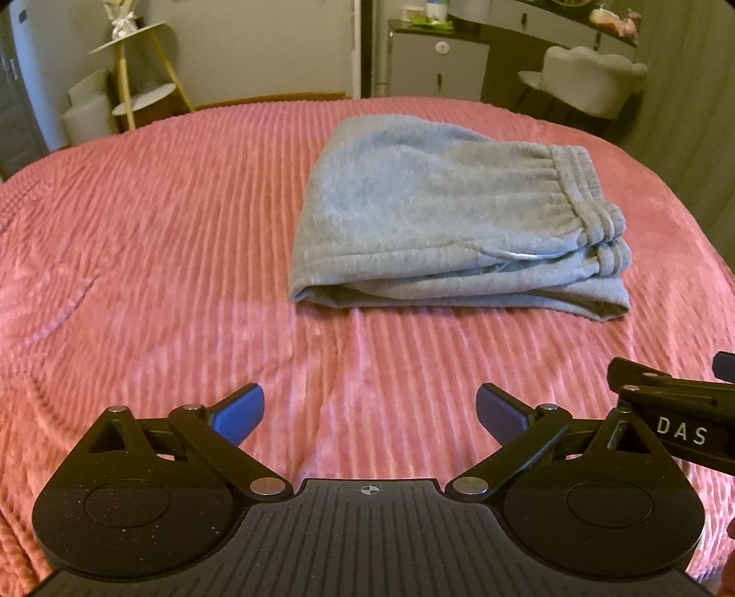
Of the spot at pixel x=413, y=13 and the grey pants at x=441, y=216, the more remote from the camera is the spot at pixel x=413, y=13.
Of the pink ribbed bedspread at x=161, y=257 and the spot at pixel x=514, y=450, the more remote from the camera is the pink ribbed bedspread at x=161, y=257.
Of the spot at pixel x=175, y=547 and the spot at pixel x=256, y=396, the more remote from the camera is the spot at pixel x=256, y=396.
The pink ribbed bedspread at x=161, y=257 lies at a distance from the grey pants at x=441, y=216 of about twenty-seven centimetres.
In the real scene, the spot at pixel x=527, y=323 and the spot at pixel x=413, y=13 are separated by one hundred sixty-one centimetres, point to point.
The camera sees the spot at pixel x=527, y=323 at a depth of twenty-eight centimetres.
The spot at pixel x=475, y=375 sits twenty-five centimetres from the camera.
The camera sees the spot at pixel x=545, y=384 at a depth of twenty-four centimetres.
